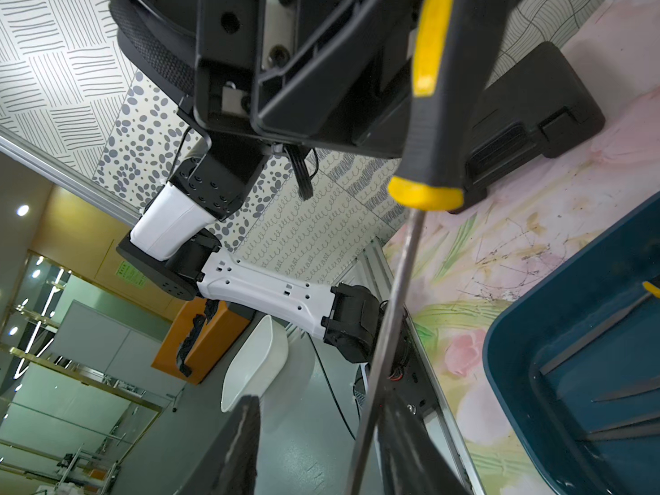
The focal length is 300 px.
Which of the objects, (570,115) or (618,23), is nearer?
(570,115)

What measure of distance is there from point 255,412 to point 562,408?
1.112 feet

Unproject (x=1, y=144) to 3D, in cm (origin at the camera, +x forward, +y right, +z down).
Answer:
(55.3, -64.9, -19.0)

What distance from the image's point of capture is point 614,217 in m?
0.350

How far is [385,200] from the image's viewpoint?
71.4 centimetres

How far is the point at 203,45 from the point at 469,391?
42.1cm

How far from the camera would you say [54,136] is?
1.868 feet

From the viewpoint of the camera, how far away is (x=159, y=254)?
15.18 inches

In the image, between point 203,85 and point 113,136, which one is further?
point 113,136

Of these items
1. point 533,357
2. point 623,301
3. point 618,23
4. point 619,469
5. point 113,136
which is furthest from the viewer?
point 113,136

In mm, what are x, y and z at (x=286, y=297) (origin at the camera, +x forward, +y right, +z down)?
(426, -63, 65)

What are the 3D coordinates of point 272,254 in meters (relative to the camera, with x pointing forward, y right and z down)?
(0.752, -0.146, 0.015)

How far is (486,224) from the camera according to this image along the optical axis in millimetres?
492

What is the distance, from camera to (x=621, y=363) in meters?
0.285

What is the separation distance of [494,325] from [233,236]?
570mm

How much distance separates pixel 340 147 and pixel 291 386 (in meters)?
0.690

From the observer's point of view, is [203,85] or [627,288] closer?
[203,85]

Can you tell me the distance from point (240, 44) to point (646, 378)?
0.378 m

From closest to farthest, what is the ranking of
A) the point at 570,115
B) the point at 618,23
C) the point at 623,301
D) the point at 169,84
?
1. the point at 169,84
2. the point at 623,301
3. the point at 570,115
4. the point at 618,23

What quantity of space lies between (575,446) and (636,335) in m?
0.107

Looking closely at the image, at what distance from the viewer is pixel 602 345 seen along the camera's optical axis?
0.986ft

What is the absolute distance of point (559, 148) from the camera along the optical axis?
16.95 inches

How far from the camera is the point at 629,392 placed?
271mm
